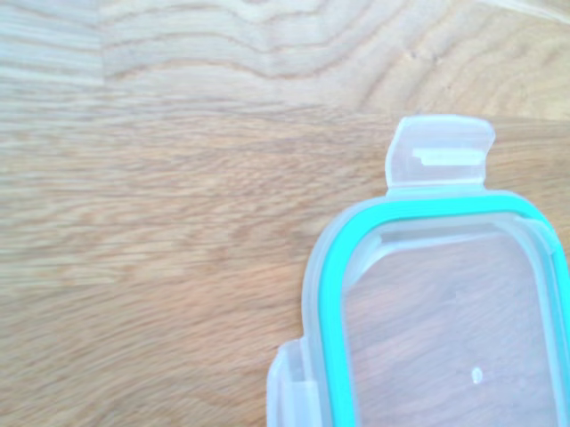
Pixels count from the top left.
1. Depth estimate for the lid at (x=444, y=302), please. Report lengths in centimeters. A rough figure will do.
~19 centimeters
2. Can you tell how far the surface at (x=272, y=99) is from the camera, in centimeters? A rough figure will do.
~17 centimeters
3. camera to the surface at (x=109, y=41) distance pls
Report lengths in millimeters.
~143 millimeters
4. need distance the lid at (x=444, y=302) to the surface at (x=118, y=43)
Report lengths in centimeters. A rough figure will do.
~14 centimeters
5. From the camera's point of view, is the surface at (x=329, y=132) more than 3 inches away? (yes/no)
yes
